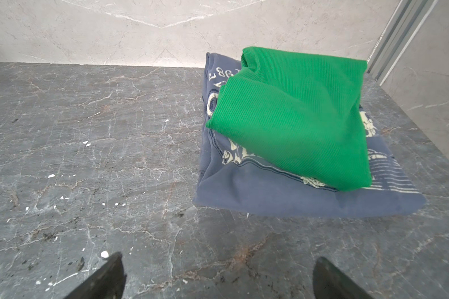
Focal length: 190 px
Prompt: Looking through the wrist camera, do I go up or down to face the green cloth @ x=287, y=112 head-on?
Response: Up

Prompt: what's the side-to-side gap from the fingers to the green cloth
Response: 2.4 inches to the right

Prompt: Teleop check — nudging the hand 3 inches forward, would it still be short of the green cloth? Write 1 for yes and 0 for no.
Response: 1

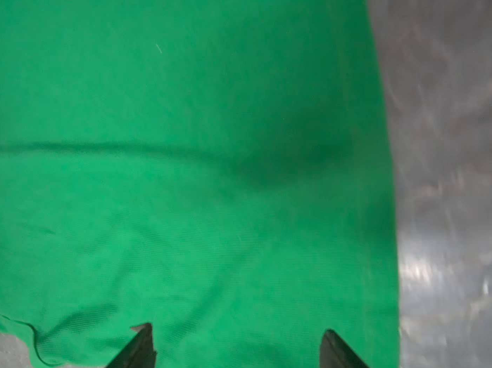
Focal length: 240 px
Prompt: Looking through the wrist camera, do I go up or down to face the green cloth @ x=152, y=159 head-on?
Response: Up

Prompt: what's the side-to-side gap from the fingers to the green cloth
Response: 2.4 inches to the left

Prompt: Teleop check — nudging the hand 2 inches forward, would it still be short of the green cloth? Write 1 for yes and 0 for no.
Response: 1

